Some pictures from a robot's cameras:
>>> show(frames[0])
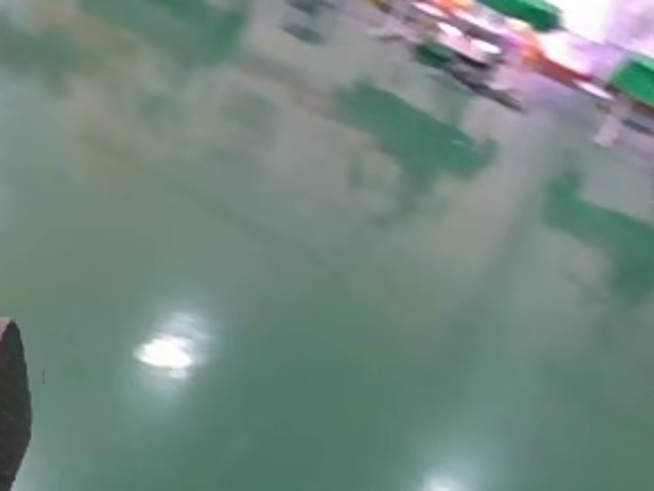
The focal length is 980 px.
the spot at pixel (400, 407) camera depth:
2.48 m
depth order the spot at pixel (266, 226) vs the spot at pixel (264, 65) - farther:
The spot at pixel (264, 65)
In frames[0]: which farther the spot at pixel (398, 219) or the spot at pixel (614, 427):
The spot at pixel (398, 219)
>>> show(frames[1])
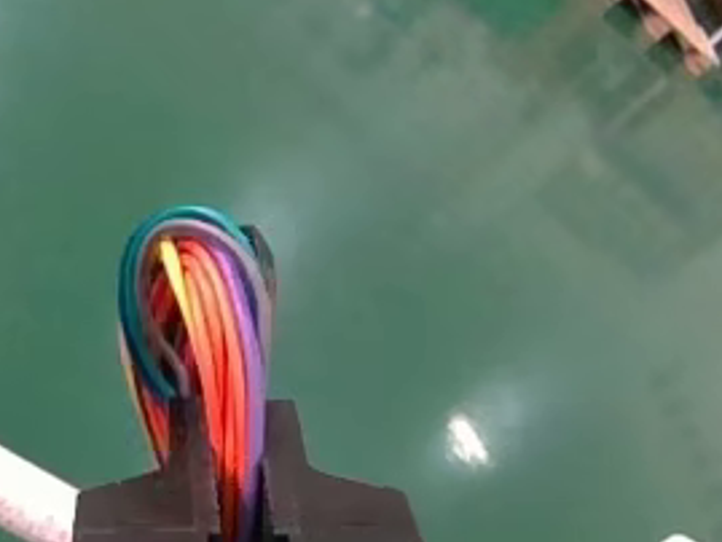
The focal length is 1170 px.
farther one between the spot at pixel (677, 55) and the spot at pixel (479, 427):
The spot at pixel (677, 55)
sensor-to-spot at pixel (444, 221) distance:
3.02 m
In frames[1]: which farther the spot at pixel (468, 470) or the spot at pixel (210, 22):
The spot at pixel (210, 22)
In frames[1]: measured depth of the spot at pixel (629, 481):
2.89 m
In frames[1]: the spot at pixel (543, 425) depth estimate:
2.77 m
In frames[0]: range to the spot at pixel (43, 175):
2.87 m
